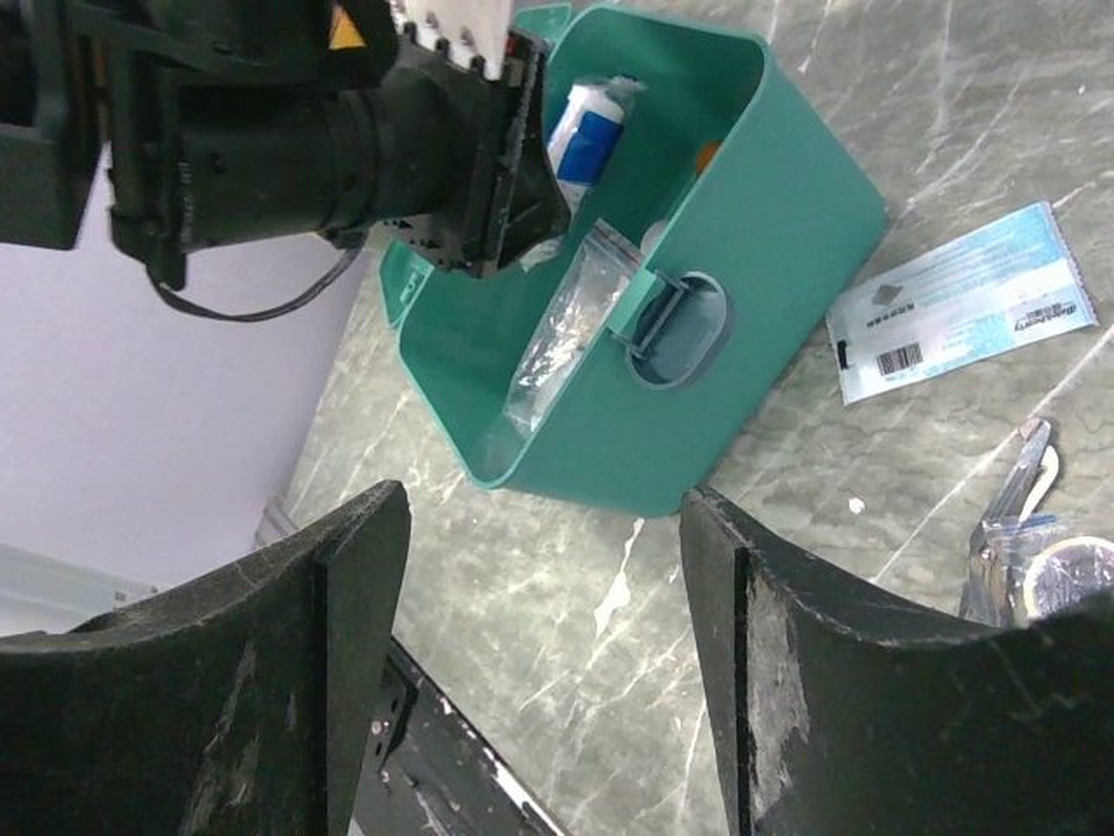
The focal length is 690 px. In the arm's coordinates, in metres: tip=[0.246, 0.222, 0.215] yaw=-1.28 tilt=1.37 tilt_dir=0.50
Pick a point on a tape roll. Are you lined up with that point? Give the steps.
Tape roll: at (1073, 566)
Going straight down, the gripper lands at: (918, 589)
Offset right in the image ≈ 0.058 m
Offset up in the image ≈ 0.001 m
Image right, in the arm's axes = (cos(yaw), sin(yaw)) = (cos(-1.28), sin(-1.28)) = (0.287, -0.958)
Image up, in the arm's axes = (-sin(yaw), cos(yaw)) = (0.958, 0.287)
Move = offset right * image right + offset up * image up = 0.058 * (0.287, -0.958) + 0.001 * (0.958, 0.287) = (0.018, -0.055) m
Goal = tip + move = (0.246, 0.222) + (0.018, -0.055) = (0.264, 0.167) m
Distance to move = sqrt(0.018^2 + (-0.055)^2) = 0.058 m
Lined up (within 0.02 m)? 0.058 >= 0.02, so no
